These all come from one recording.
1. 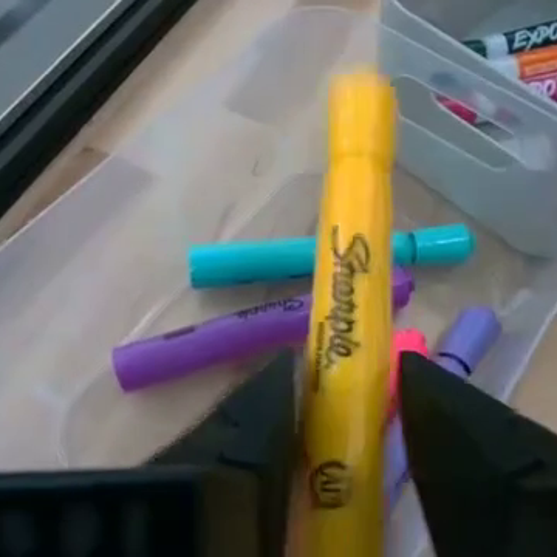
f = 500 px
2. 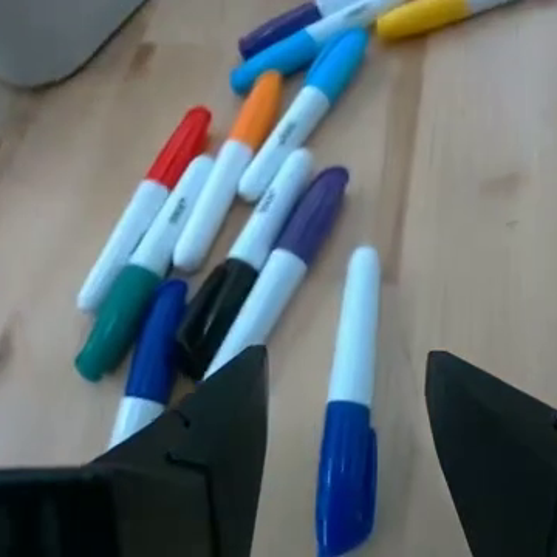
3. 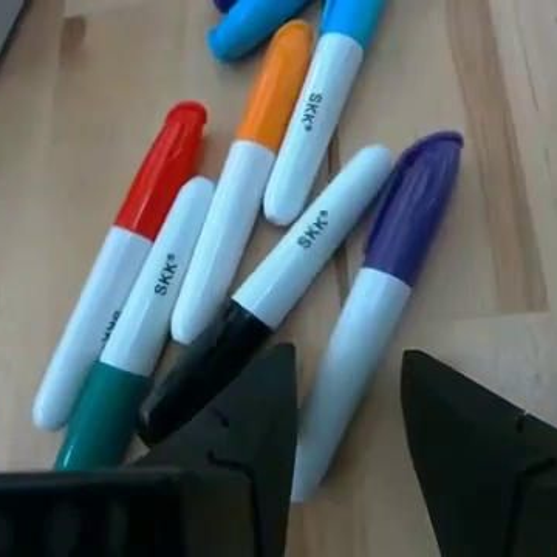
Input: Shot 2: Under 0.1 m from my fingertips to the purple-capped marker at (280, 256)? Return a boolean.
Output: True
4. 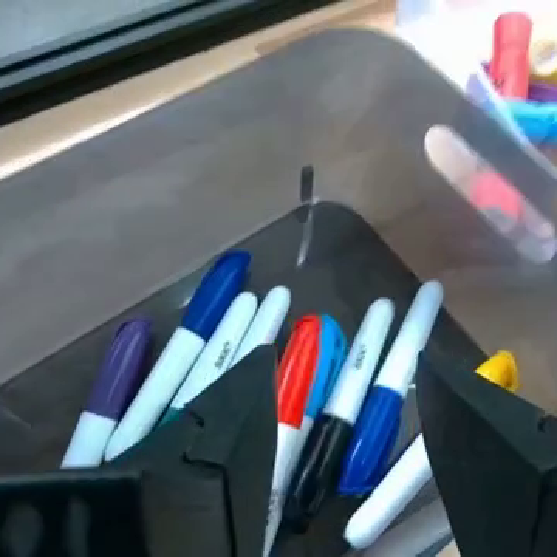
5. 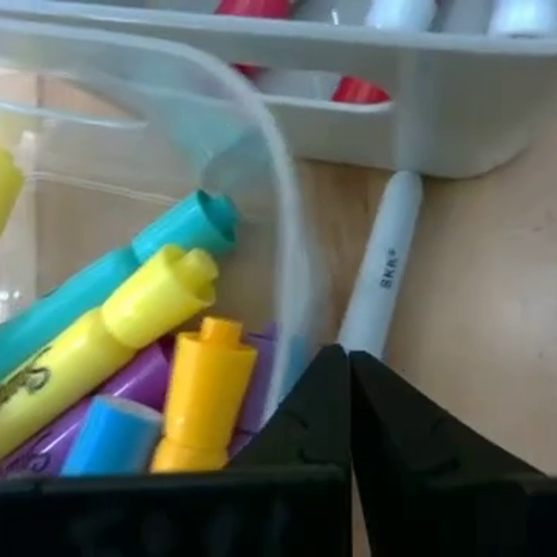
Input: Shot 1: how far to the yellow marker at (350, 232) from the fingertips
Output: 0.030 m.
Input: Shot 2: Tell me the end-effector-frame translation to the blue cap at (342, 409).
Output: Left by 0.001 m, down by 0.022 m, forward by 0.017 m.
